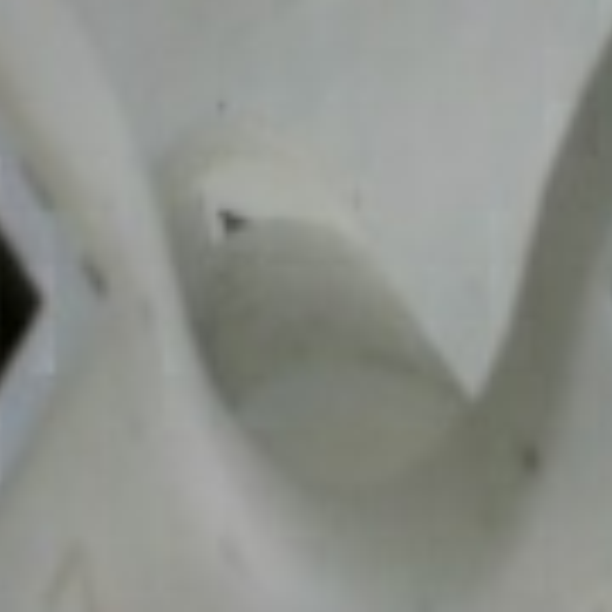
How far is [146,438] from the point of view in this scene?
2.19 inches

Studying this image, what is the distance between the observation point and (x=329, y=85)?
182 millimetres

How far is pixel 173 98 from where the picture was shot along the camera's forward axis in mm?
176

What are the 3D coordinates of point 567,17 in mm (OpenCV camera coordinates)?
(45, -28, 188)

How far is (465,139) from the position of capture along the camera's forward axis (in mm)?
187

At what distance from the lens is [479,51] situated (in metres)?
0.186

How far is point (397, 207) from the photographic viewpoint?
0.612ft

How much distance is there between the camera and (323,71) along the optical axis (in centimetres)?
18.2

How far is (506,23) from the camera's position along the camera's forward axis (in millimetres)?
186

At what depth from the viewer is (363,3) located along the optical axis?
0.182 meters
